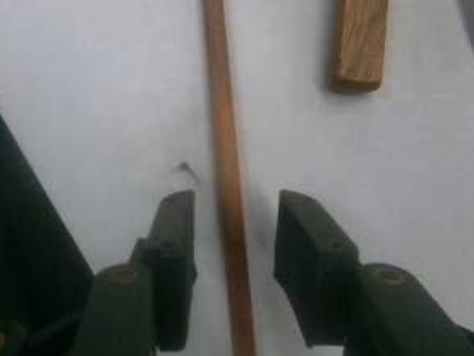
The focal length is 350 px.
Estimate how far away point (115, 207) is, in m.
0.12
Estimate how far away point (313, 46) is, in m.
0.12
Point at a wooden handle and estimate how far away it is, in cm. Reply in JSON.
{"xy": [361, 18], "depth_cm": 10.5}
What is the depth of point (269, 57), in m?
0.12
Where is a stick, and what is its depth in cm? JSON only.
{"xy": [240, 267], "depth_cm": 11.9}
